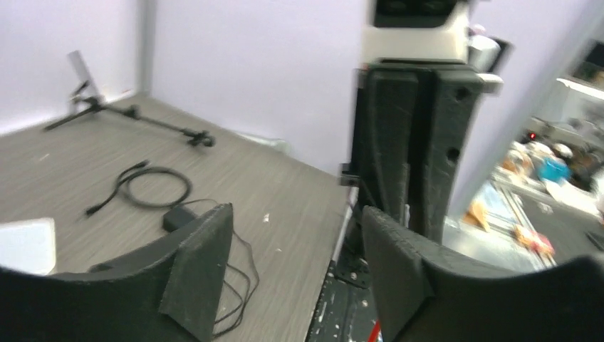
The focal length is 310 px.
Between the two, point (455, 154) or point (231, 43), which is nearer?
point (455, 154)

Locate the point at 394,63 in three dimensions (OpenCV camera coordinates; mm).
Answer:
(52, -61, 171)

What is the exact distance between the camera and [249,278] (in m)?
0.512

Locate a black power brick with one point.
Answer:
(182,216)

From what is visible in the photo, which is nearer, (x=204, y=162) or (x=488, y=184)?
(x=204, y=162)

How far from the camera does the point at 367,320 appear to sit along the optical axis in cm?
50.8

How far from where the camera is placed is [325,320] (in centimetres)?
48.9

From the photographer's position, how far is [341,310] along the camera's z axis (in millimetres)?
512

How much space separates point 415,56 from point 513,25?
67.2cm

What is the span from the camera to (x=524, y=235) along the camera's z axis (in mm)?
906

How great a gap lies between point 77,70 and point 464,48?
882mm

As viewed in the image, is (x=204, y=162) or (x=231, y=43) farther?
(x=231, y=43)

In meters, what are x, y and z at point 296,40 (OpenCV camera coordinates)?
(-0.013, -0.343, 0.792)

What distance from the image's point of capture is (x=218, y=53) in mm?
866

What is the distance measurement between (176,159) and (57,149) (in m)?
0.230

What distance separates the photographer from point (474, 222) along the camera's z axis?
0.899m

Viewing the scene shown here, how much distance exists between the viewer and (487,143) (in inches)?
30.40

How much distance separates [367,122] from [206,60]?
0.827 m
